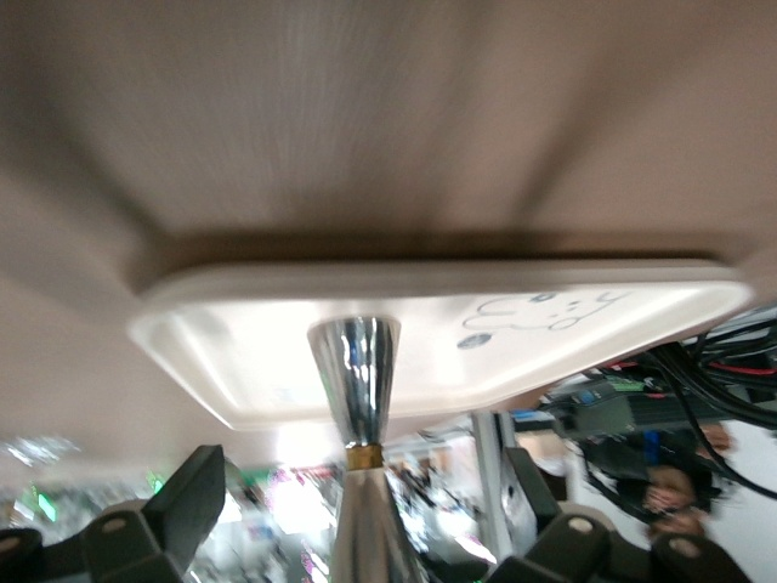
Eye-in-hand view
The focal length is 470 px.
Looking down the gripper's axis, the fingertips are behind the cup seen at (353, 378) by 2.0 centimetres.
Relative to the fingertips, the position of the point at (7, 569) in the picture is lower.
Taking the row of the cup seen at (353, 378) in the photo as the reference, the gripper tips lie below it.
